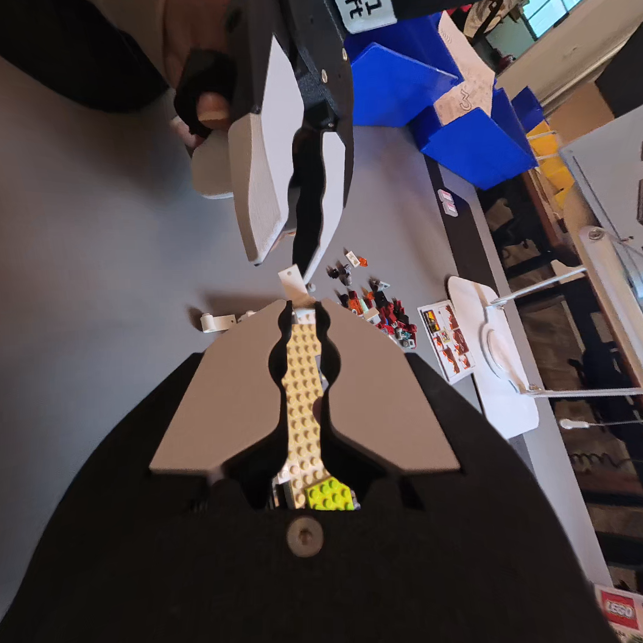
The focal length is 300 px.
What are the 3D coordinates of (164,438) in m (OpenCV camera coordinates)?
(-0.036, 0.026, 0.067)

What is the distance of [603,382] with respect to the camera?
160.4 cm

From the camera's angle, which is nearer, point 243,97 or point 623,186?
point 243,97

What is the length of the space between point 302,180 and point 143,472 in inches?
6.12

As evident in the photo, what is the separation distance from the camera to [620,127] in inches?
12.85

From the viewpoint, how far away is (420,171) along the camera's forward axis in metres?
0.520

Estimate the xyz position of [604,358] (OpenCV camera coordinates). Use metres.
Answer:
(1.357, 0.179, 1.551)

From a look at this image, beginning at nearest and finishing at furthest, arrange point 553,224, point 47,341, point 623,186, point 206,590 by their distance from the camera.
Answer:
point 206,590 → point 47,341 → point 623,186 → point 553,224

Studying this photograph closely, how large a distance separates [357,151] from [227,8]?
0.313 meters

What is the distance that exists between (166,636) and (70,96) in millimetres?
276

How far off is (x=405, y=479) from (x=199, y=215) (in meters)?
0.223

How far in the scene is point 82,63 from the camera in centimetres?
18.6

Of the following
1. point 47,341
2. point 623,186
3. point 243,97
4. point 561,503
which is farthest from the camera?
point 561,503

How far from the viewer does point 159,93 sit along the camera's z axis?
0.230 metres

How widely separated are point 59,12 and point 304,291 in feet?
0.790

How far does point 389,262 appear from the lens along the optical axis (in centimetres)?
36.7

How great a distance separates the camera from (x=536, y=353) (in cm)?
282.9

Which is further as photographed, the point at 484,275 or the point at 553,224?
the point at 553,224

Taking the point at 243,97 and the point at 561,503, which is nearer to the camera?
the point at 243,97

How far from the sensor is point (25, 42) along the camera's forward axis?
0.557 ft

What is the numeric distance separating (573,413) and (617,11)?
4.439 m

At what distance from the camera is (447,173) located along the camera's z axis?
60.0cm

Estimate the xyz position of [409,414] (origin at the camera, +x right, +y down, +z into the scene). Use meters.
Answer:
(0.021, 0.023, 0.077)
